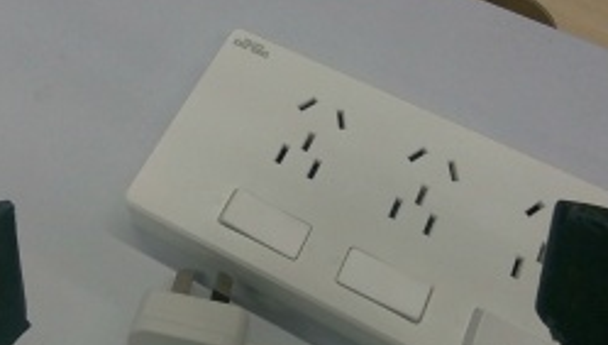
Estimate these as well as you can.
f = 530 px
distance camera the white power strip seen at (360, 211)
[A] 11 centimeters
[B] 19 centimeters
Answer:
B
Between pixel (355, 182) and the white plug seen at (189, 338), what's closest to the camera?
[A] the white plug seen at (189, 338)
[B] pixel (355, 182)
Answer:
A
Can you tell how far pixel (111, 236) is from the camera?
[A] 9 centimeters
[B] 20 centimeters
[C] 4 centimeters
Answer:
B
